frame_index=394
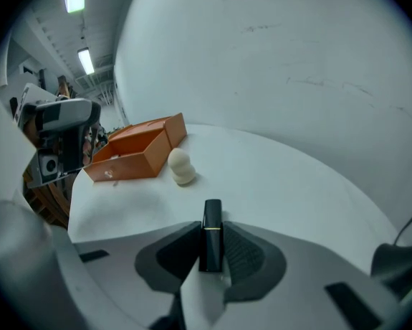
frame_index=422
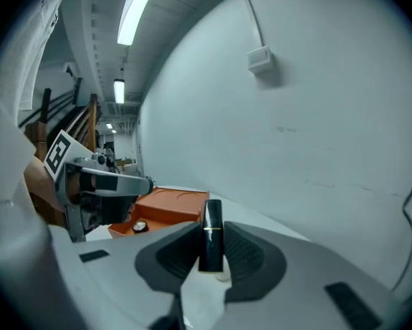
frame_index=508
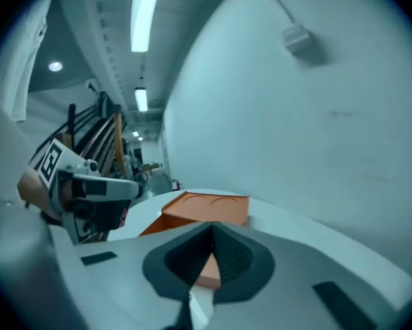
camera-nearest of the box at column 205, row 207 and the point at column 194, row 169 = box at column 205, row 207
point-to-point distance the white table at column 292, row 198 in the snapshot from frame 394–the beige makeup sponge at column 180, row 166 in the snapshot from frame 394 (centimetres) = 17
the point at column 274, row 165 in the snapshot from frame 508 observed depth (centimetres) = 35
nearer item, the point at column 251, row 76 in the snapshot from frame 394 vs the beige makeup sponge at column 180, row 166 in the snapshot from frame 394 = beige makeup sponge at column 180, row 166 in the snapshot from frame 394
